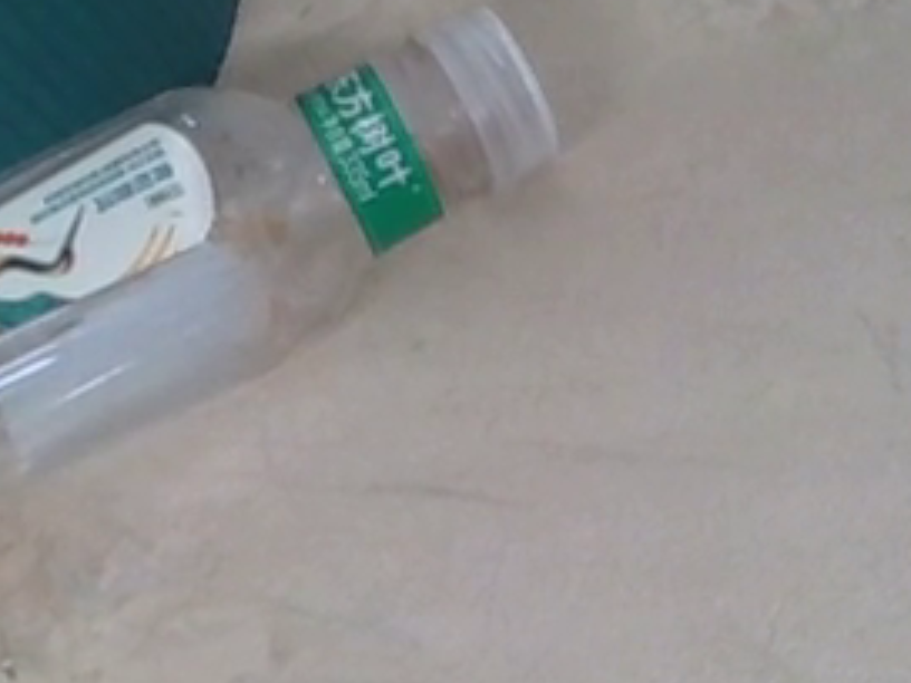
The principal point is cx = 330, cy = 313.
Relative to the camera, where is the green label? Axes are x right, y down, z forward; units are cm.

(1.1, -3.1, 28.7)

